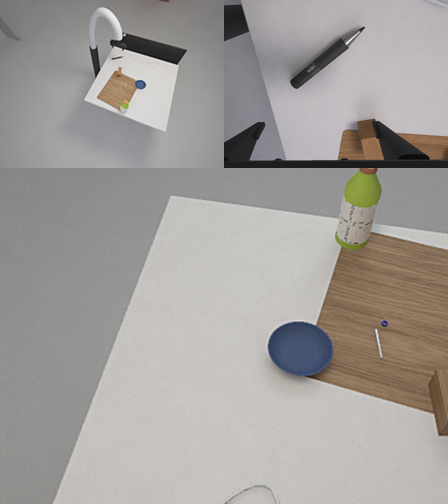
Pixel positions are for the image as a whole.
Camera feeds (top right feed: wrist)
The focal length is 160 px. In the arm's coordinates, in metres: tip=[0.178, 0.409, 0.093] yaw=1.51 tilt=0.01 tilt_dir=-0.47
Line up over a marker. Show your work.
Marker: at (324, 59)
Spot straight below the gripper: (323, 67)
Error right in the picture ≈ 0.003 m
Error up in the picture ≈ 0.015 m
Picture right, in the arm's axes = (cos(yaw), sin(yaw)) = (cos(1.51), sin(1.51)) = (0.061, 0.998)
Picture up, in the arm's axes = (-sin(yaw), cos(yaw)) = (-0.998, 0.061)
Move = error right × picture right + error up × picture up = 0.003 × (0.061, 0.998) + 0.015 × (-0.998, 0.061) = (-0.015, 0.004) m
Target = tip + move = (0.178, 0.409) + (-0.015, 0.004) = (0.163, 0.413) m
Length of the move = √((-0.015)² + 0.004²) = 0.016 m
Lined up before the move (within 0.02 m)? 0.016 < 0.02, so yes
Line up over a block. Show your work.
Block: at (369, 141)
Spot straight below the gripper: (323, 67)
Error right in the picture ≈ 0.079 m
Error up in the picture ≈ -0.122 m
Picture right, in the arm's axes = (cos(yaw), sin(yaw)) = (cos(1.51), sin(1.51)) = (0.061, 0.998)
Picture up, in the arm's axes = (-sin(yaw), cos(yaw)) = (-0.998, 0.061)
Move = error right × picture right + error up × picture up = 0.079 × (0.061, 0.998) + (-0.122) × (-0.998, 0.061) = (0.127, 0.071) m
Target = tip + move = (0.178, 0.409) + (0.127, 0.071) = (0.305, 0.480) m
Length of the move = √(0.127² + 0.071²) = 0.145 m
Lined up before the move (within 0.02 m)? 0.145 ≥ 0.02, so no
